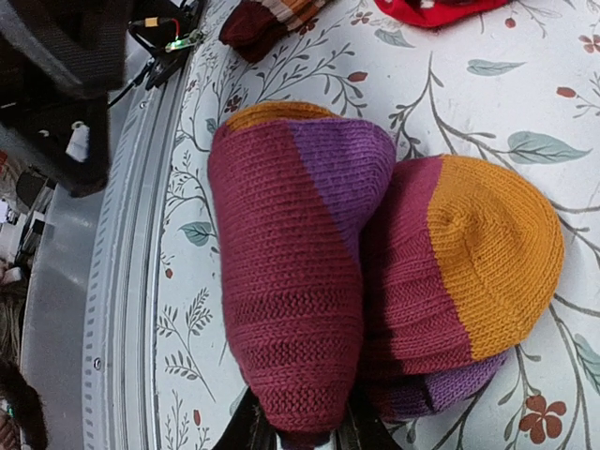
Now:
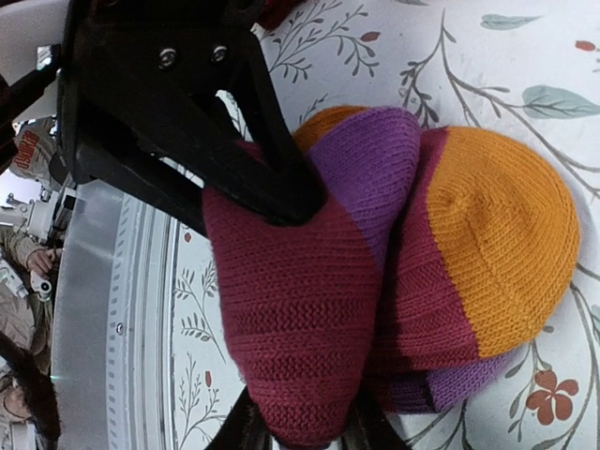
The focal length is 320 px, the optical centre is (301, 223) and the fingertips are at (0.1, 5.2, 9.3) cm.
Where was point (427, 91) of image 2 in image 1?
[415, 135]
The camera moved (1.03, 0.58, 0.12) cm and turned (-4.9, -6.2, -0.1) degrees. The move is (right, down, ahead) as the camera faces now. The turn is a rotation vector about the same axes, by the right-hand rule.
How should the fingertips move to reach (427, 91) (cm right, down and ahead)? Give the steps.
In image 1: (415, 135)
Lens distortion: too large to triangulate
Depth ~ 11.0 cm
Right of the camera ~ 4.8 cm
Down from the camera ~ -5.1 cm
From the fingertips = (right, down, depth) - fingertips = (4.8, -5.1, 11.0) - (0.1, 5.2, 9.3) = (4.7, -10.3, 1.7) cm
If I closed now, would that point be between the fingertips? no
